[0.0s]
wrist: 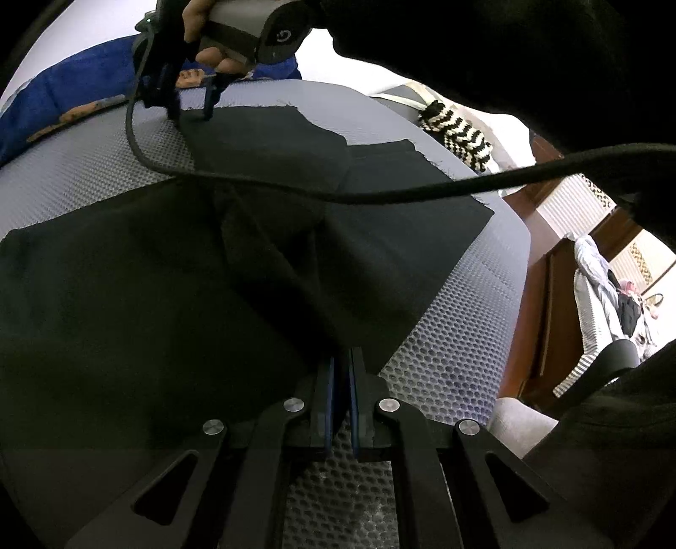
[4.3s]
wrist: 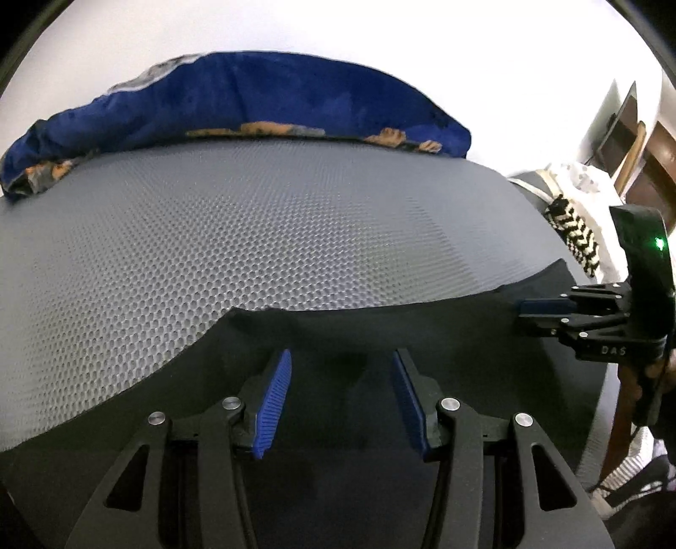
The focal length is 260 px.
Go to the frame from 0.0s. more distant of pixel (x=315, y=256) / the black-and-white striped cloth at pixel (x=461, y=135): the black-and-white striped cloth at pixel (x=461, y=135)
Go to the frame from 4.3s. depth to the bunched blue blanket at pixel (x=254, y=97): 22.1 cm
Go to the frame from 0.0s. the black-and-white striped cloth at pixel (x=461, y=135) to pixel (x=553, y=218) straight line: 297.2 cm
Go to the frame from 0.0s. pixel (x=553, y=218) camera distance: 239.8 cm
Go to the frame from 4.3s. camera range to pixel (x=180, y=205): 18.0 cm
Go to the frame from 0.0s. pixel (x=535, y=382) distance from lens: 101.4 cm
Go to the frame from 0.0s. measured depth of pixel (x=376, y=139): 35.0 cm
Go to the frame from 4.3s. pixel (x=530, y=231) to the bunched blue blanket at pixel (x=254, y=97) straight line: 49.3 cm
